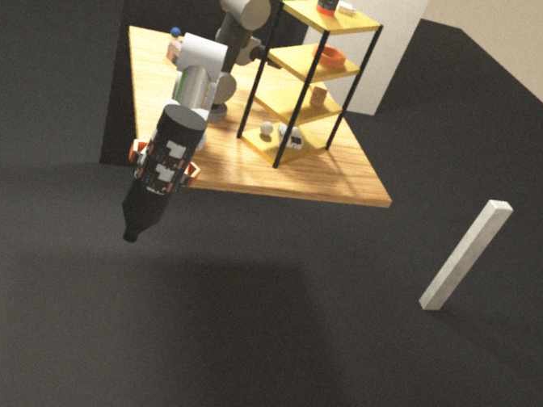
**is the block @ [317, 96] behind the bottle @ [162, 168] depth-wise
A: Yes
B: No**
A

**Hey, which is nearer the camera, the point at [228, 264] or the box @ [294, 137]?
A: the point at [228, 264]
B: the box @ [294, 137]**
B

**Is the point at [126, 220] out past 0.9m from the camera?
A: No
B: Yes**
B

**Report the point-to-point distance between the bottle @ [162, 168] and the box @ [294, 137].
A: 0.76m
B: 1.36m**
A

